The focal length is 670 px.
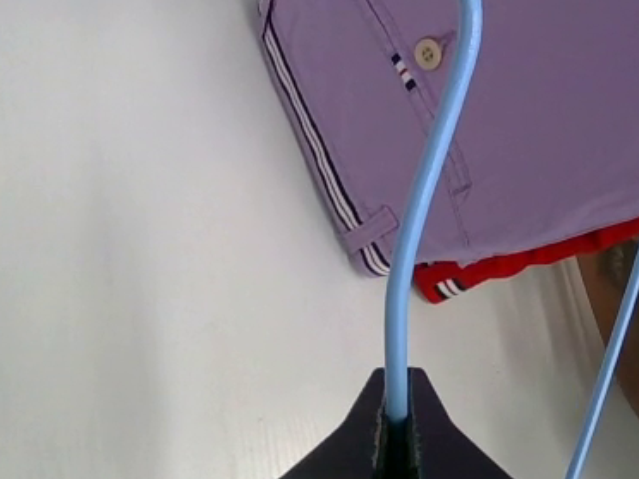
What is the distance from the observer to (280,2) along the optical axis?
16.07 inches

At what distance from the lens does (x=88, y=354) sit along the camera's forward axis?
35.5 centimetres

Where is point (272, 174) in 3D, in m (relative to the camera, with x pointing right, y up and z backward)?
(-0.028, 0.040, -0.430)

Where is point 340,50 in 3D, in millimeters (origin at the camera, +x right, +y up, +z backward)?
(13, 101, -375)

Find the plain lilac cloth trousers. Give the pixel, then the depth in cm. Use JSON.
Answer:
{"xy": [607, 76], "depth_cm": 25.2}

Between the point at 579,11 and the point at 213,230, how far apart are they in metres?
0.233

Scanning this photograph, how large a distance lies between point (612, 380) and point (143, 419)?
340mm

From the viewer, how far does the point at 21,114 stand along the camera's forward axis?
385 mm

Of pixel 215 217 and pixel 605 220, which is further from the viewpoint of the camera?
pixel 215 217

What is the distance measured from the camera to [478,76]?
0.307 metres

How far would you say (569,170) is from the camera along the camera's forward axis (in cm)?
26.9

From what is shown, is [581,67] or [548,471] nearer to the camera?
[581,67]

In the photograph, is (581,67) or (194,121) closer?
(581,67)

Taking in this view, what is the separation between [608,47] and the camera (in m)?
0.249

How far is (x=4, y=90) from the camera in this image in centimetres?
38.6

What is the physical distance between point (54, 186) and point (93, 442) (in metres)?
0.136

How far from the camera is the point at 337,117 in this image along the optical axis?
39.2cm

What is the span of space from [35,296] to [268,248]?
0.128 metres

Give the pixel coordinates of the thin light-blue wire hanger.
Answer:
(397, 351)
